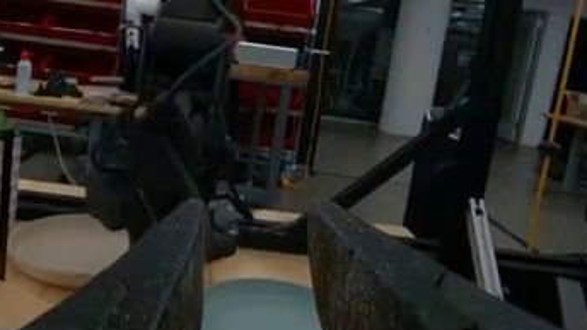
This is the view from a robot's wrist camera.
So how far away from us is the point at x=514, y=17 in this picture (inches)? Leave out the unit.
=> 28.7
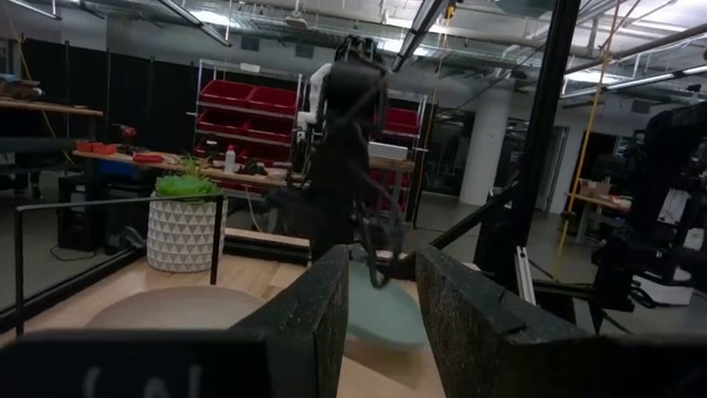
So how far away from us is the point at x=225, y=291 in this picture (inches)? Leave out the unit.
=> 17.1
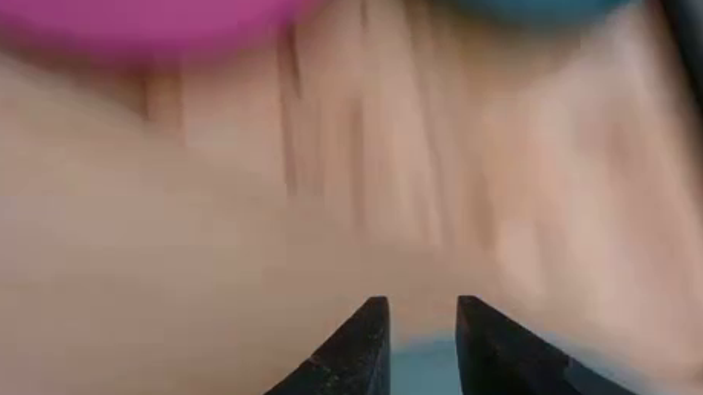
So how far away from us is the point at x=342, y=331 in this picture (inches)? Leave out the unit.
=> 3.3
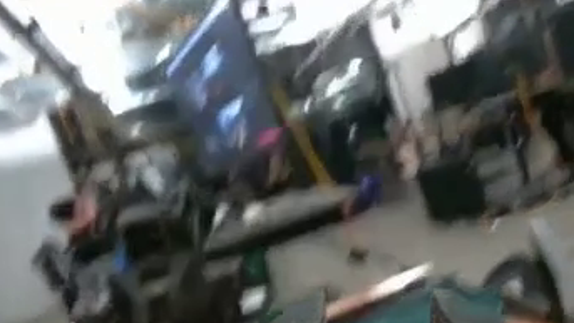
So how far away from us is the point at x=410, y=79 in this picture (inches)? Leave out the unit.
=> 188.3
